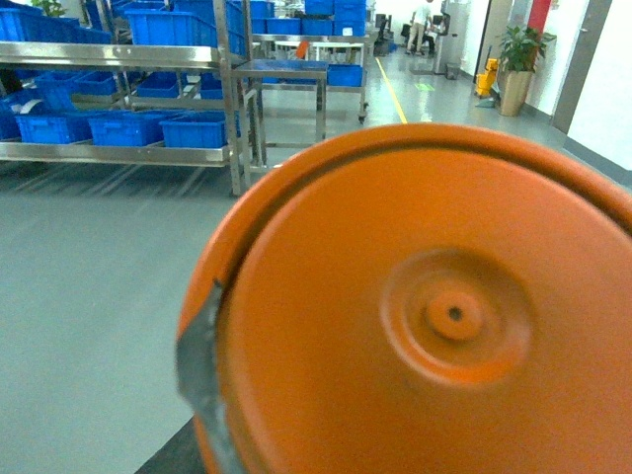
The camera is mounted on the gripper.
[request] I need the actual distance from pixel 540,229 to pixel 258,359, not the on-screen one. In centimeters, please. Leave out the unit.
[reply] 6.9
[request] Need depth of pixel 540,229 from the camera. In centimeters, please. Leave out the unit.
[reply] 9.0
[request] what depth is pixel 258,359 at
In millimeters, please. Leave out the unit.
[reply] 84
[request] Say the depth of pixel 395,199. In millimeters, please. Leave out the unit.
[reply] 96
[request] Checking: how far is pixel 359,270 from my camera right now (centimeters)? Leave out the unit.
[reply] 9.2
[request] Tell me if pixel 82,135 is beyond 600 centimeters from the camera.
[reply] no
